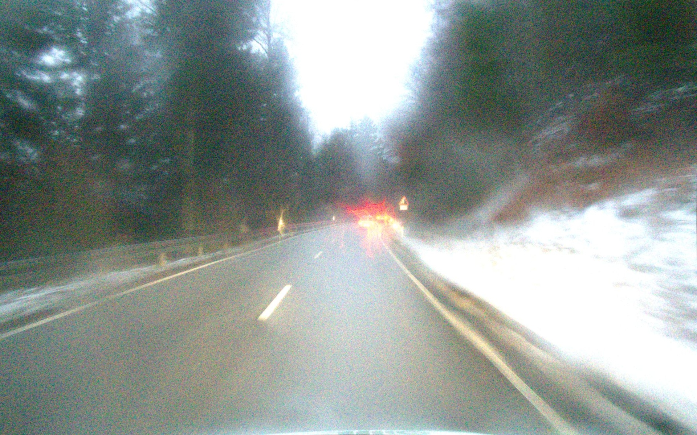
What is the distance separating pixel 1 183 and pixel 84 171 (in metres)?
19.7

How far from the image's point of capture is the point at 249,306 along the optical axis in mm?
9499

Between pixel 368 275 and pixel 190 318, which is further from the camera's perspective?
pixel 368 275

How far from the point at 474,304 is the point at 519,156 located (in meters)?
13.7

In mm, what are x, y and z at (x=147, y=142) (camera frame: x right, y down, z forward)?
(-7692, -2533, 21813)

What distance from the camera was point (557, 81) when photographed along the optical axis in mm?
22222

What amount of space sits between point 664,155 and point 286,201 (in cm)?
5180

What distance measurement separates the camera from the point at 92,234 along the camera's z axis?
20.0m

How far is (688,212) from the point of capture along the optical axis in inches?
366

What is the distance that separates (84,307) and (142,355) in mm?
3580

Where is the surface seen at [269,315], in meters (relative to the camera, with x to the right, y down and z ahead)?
(-1.28, 1.46, 8.84)

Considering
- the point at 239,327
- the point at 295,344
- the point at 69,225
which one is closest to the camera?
the point at 295,344

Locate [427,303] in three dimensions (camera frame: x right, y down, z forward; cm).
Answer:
(127, 148, 1010)

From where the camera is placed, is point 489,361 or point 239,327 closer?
point 489,361

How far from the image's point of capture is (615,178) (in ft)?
40.0

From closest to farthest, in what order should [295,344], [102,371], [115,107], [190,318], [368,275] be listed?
[102,371], [295,344], [190,318], [368,275], [115,107]

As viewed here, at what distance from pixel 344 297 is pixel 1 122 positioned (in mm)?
31140

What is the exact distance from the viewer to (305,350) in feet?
22.1

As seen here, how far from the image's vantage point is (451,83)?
1034 inches

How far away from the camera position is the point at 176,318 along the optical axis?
338 inches

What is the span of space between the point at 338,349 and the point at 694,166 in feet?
22.7

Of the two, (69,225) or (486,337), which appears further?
(69,225)

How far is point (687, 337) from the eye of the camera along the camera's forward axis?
22.0ft
